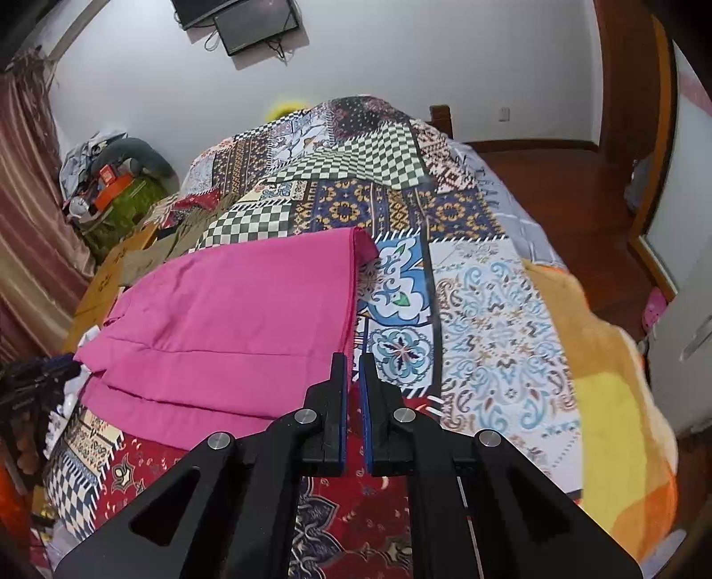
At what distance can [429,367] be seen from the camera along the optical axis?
0.22 m

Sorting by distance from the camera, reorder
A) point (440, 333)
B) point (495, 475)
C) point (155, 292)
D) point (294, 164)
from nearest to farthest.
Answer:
point (495, 475) < point (440, 333) < point (155, 292) < point (294, 164)

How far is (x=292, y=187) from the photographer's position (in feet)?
1.30

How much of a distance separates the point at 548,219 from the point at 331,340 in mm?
1297

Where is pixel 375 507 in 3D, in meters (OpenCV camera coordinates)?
(0.018, 0.135, 0.136)

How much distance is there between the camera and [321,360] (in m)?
0.19

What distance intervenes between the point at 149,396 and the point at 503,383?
0.890ft

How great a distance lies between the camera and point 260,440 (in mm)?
70

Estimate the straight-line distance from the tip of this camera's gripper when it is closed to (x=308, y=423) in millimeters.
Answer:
55

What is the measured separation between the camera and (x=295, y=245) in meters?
0.27

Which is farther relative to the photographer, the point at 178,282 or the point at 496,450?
the point at 178,282

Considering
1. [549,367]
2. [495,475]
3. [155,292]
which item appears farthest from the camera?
[155,292]

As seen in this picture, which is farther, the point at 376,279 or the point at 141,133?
the point at 141,133

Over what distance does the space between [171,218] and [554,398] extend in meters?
0.84

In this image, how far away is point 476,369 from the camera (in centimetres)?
18.7

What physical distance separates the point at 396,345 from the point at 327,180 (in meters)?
0.29

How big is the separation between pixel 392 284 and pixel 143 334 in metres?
0.27

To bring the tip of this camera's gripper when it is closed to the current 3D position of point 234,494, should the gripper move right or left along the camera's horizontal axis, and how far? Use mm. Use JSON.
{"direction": "left", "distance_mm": 32}

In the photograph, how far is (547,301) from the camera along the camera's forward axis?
21.0 cm

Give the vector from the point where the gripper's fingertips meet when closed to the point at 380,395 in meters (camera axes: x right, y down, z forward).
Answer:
(0.010, -0.001, -0.037)

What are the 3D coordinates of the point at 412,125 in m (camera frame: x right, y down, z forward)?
(0.131, -0.345, 0.472)

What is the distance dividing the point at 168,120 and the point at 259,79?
62.5cm

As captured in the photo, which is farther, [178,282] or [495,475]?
[178,282]

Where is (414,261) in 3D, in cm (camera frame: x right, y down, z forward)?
(7.2, -3.6, 28.7)

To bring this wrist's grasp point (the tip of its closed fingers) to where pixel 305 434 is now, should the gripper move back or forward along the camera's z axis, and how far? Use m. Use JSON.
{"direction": "back", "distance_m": 0.057}

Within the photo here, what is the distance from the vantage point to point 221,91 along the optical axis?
3.583 ft

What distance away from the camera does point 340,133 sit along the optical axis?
1.826 feet
